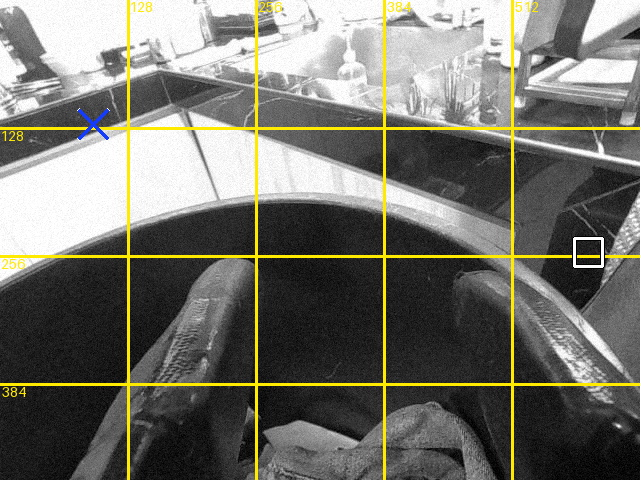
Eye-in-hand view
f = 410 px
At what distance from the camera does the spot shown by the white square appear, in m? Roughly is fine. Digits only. 0.42
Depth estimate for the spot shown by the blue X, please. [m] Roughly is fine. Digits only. 1.11
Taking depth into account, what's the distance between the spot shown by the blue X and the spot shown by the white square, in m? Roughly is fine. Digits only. 1.19
